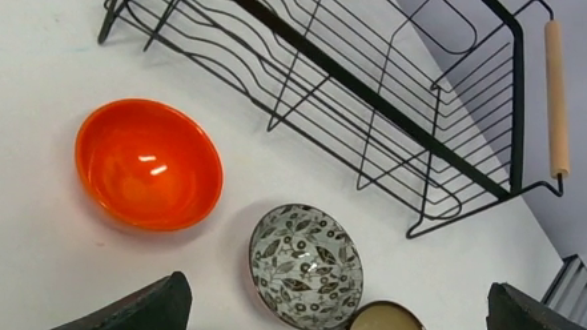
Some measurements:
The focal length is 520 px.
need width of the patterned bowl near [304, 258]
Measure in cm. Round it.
10
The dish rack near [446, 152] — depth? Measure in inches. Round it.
19
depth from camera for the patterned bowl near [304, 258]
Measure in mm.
509
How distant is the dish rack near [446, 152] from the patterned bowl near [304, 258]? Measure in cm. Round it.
17
